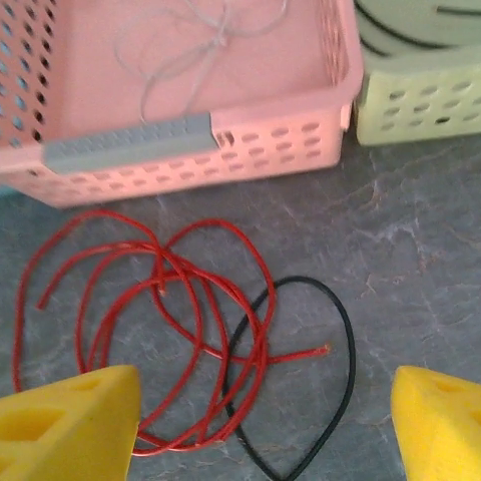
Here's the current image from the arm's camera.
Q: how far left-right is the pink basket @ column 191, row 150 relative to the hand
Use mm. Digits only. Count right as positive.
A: -33
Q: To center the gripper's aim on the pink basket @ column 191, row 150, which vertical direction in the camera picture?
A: up
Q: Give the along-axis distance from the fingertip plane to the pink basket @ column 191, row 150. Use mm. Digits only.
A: 105
